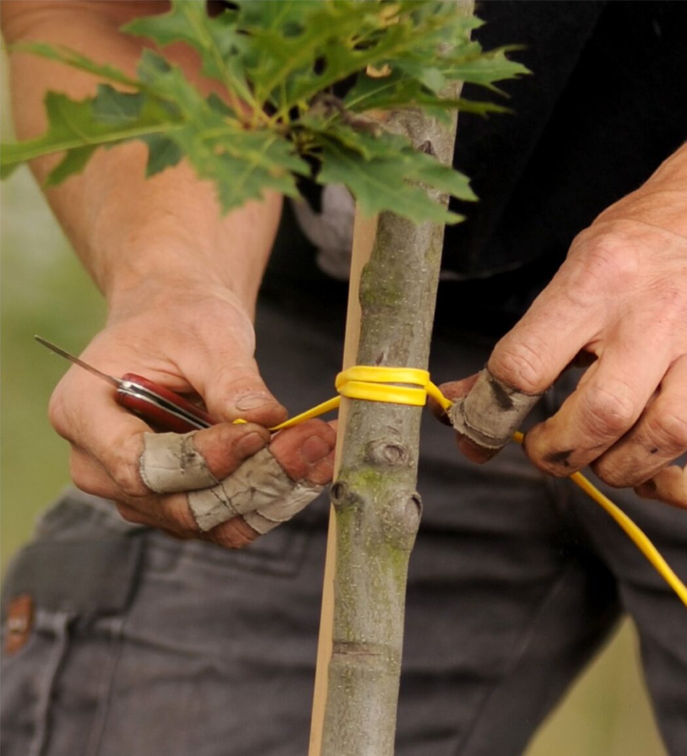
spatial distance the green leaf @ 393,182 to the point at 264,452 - 22cm
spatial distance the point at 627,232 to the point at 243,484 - 24cm
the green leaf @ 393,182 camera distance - 62cm
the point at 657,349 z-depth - 75cm
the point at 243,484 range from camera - 81cm
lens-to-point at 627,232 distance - 79cm
